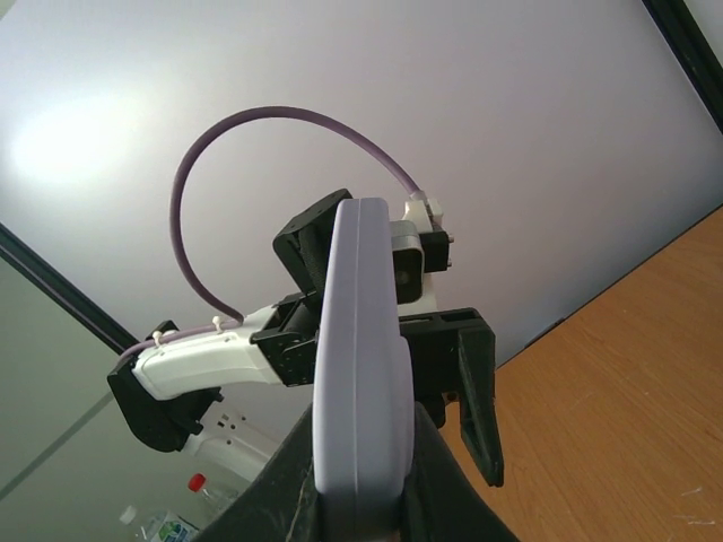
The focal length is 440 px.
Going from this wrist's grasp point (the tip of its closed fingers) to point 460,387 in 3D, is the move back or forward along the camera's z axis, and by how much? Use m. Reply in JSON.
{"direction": "forward", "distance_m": 0.159}

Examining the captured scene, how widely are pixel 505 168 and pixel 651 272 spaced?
27.7 cm

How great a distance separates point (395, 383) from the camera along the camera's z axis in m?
0.062

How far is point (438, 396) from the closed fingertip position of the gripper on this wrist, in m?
0.186

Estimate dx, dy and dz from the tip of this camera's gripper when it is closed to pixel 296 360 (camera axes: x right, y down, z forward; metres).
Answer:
(-0.054, 0.043, 0.268)

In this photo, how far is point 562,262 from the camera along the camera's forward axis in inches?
31.04

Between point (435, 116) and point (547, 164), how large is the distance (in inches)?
8.07

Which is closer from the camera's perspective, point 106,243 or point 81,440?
point 106,243

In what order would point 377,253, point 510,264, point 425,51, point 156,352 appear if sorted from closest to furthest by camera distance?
point 377,253, point 156,352, point 425,51, point 510,264

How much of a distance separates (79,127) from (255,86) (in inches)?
11.29

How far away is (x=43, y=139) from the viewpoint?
692mm

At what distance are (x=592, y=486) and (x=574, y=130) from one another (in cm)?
52.7

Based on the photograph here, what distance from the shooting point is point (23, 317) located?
0.886 metres

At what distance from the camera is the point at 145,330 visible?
80.5 cm

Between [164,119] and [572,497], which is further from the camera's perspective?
[164,119]

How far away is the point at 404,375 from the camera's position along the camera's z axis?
66mm

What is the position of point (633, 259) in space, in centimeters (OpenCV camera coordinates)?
(49.0, -1.8, 78.9)

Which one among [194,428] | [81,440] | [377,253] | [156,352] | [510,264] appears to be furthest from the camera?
[81,440]

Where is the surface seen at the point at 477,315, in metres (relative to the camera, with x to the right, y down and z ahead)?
(0.070, 0.028, 0.266)

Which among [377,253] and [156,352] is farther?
[156,352]

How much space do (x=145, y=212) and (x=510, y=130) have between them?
61.6 cm

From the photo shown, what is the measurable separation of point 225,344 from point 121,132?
0.478 m

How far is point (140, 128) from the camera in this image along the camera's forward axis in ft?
2.266

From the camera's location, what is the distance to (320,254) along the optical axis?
313 millimetres

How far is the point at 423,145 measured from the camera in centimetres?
71.6

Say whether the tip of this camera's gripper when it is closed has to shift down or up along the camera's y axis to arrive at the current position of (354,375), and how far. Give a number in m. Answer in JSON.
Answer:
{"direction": "up", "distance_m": 0.018}

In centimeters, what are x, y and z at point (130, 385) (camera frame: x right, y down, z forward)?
(-24.1, 12.2, 45.8)
